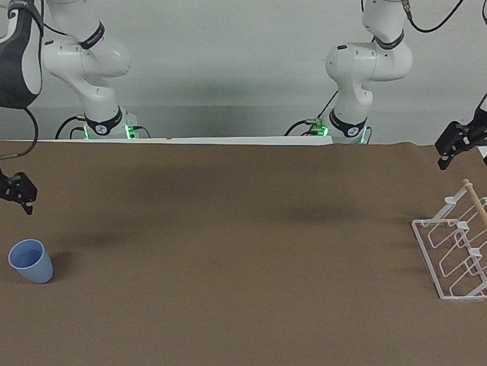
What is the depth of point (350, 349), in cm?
86.8
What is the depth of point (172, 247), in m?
1.019
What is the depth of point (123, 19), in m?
1.530
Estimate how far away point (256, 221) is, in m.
1.072
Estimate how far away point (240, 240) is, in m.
1.033
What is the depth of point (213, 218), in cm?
107.4
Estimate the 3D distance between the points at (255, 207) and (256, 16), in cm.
88.4
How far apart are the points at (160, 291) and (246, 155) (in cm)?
52.1
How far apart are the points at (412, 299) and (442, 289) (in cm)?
8.3
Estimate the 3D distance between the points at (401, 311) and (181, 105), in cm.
137.0
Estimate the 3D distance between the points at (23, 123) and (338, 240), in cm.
166.9
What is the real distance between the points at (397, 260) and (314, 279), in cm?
23.0
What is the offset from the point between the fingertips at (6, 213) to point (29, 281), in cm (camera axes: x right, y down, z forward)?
-3.1, 16.4, 15.7
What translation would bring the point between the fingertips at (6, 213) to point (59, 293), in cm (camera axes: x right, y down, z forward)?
4.2, 19.2, 15.4
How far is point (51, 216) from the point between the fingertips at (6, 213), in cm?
28.8
